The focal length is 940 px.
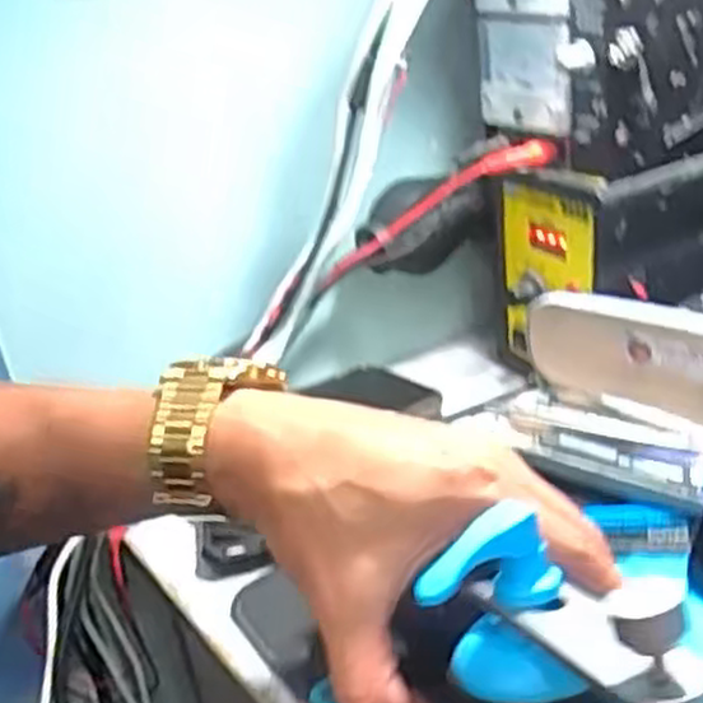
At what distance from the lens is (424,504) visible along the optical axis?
0.308 m

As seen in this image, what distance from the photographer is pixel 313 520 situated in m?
0.319

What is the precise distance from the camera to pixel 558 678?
0.269 m

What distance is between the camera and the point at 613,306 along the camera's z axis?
48.9 cm

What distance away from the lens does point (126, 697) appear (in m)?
0.560

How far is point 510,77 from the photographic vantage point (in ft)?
1.778

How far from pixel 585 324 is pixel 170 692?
34.4 centimetres

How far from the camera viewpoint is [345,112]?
50.4 centimetres

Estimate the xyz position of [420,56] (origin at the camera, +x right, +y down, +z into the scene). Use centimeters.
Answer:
(4.5, -17.7, 58.4)

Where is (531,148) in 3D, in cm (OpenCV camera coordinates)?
(10.3, -11.3, 52.9)

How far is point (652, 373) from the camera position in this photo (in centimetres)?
51.0

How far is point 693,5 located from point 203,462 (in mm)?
368

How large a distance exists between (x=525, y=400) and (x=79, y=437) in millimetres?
266

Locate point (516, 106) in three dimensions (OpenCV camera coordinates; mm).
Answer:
(97, -140, 543)

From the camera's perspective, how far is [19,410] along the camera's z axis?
367 millimetres

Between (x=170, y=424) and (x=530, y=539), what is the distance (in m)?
0.139
